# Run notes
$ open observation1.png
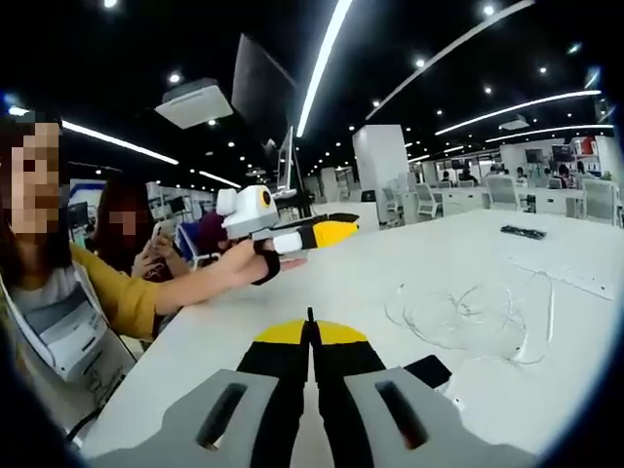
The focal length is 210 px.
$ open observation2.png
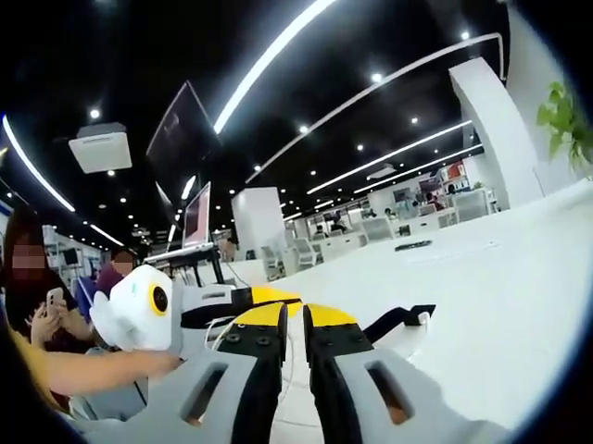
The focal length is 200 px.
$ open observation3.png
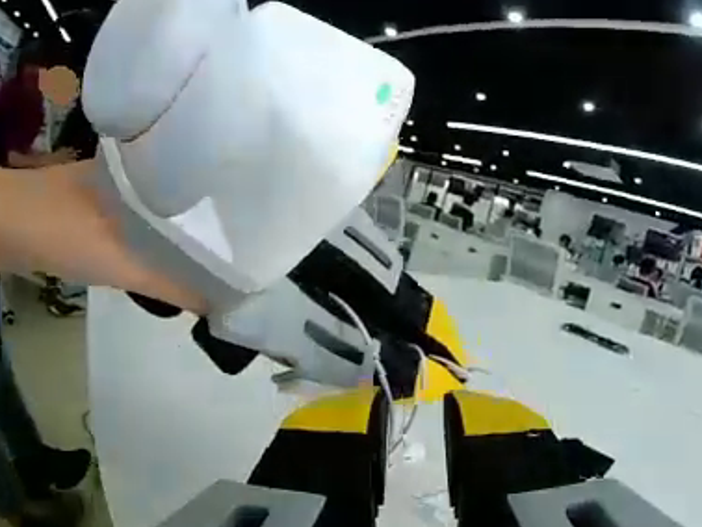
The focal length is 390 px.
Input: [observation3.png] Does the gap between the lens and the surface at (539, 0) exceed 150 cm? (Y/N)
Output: Y
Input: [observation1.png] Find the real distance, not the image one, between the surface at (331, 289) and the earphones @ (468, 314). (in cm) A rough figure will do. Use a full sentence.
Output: The estimated distance from the earphones @ (468, 314) to the surface at (331, 289) is 21 cm.
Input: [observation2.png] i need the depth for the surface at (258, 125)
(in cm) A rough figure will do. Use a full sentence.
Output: The camera's distance to the surface at (258, 125) comes out to 294 cm.
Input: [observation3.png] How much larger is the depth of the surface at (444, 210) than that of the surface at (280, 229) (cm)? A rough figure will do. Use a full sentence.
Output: Measured from the camera, the surface at (444, 210) sits behind the surface at (280, 229) by 492 cm.
